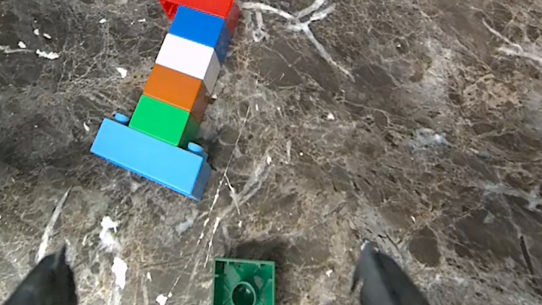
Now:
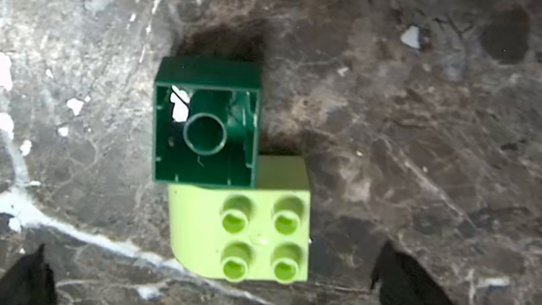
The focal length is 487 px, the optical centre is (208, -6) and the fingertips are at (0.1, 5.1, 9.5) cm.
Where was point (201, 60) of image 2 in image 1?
[241, 258]
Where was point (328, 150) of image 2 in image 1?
out of view
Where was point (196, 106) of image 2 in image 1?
[238, 275]
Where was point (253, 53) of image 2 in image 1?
[273, 258]
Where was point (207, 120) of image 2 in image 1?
[244, 287]
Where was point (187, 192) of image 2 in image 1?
out of view
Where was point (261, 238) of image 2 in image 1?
out of view
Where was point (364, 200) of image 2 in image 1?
out of view
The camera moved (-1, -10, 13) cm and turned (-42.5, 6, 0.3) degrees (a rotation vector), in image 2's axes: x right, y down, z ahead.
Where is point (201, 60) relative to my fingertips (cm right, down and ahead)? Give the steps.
Match in image 1: (241, 258)
Lens distortion: small, but non-square pixels can throw off triangulation
Depth by eye ≈ 15.6 cm
Right of the camera = (x - centre x) · depth / focal length = (201 - 208) · 15.6 / 487 = -0.2 cm
Down from the camera = (y - centre y) · depth / focal length = (60 - (-6)) · 15.6 / 487 = 2.1 cm
From the fingertips = (right, down, depth) - fingertips = (-0.2, 2.1, 15.6) - (0.1, 5.1, 9.5) = (-0.3, -3.0, 6.1) cm
Between the fingers? no
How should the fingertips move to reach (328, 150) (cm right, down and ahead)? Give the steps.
Match in image 1: out of view, so can't triangulate
Depth by eye ≈ 16.9 cm
Right of the camera ≈ 4.2 cm
Down from the camera ≈ 5.1 cm
From the fingertips = (right, down, depth) - fingertips = (4.2, 5.1, 16.9) - (0.1, 5.1, 9.5) = (4.1, 0.0, 7.4) cm
Between the fingers? no
